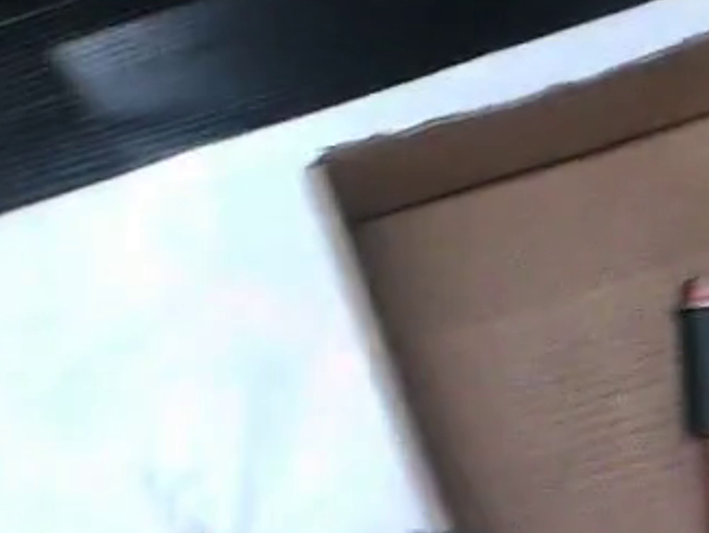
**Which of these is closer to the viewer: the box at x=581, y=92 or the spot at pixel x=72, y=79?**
The box at x=581, y=92

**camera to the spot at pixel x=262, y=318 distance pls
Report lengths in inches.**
12.4 in

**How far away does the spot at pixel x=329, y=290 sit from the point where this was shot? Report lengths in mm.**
317 mm

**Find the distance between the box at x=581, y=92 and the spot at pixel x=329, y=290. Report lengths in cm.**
9.0 cm

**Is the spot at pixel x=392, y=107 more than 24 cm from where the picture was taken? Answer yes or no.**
Yes

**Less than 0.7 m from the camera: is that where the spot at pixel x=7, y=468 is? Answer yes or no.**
Yes

